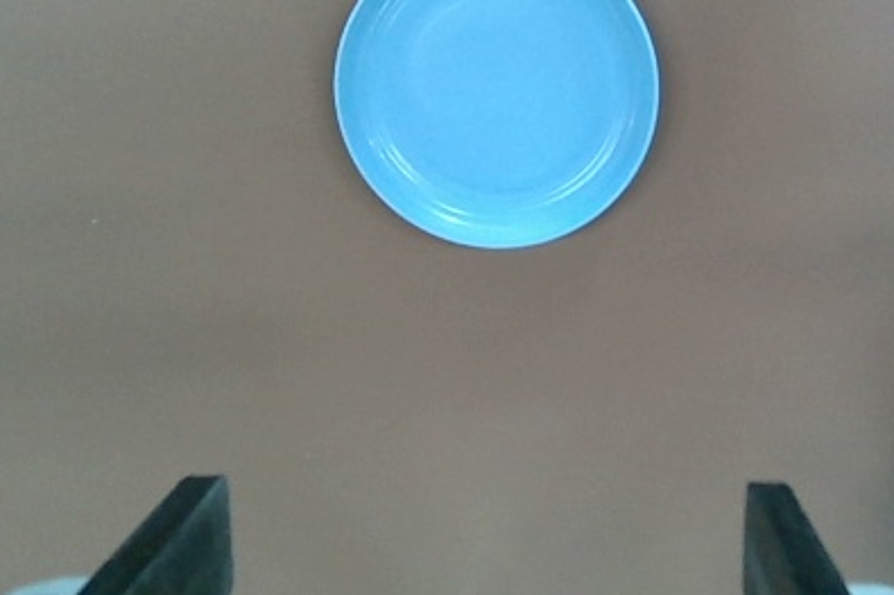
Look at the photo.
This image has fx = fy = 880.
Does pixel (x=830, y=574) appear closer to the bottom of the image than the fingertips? yes
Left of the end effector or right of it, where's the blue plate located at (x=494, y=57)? left
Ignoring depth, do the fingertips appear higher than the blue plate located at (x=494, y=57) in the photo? no
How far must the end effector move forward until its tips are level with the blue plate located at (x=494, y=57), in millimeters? 400
